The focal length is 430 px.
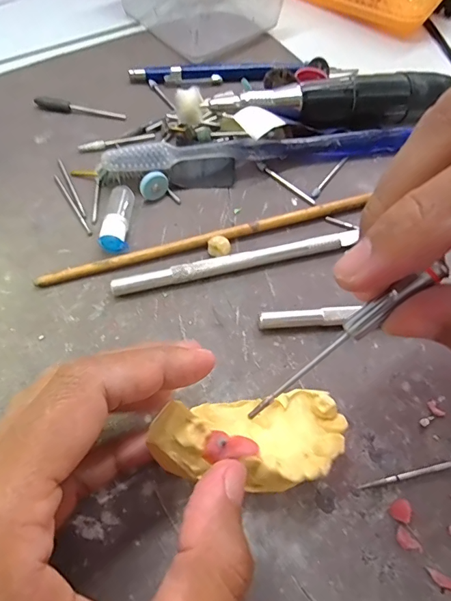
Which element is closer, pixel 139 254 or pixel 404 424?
pixel 404 424

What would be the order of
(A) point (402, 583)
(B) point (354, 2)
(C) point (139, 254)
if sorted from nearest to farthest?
(A) point (402, 583)
(C) point (139, 254)
(B) point (354, 2)

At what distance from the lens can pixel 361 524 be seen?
0.161m

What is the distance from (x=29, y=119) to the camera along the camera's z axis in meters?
0.250

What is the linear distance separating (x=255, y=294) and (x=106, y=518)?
0.368ft

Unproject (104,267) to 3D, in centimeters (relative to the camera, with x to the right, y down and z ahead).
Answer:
(-5.7, -1.6, 20.0)

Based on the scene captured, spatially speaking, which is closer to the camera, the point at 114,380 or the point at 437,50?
the point at 114,380

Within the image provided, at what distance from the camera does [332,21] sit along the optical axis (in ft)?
1.127

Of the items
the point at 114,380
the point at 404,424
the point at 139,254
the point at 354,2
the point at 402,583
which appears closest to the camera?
the point at 114,380

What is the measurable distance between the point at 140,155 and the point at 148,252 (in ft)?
0.175

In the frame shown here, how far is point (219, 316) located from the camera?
198 mm

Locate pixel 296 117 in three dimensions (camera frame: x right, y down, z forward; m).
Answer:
(0.041, -0.107, 0.249)

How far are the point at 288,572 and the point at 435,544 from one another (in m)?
0.057

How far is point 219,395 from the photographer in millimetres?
180

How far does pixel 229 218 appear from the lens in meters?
0.226

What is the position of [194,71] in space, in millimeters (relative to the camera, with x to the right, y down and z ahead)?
(-20, -147, 274)

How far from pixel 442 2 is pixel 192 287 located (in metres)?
0.334

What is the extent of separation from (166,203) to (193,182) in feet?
0.069

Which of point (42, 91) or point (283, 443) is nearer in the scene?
point (283, 443)

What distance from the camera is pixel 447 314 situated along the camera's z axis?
0.107 metres

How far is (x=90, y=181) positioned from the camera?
0.753ft

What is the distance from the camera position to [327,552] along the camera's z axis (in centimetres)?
15.6
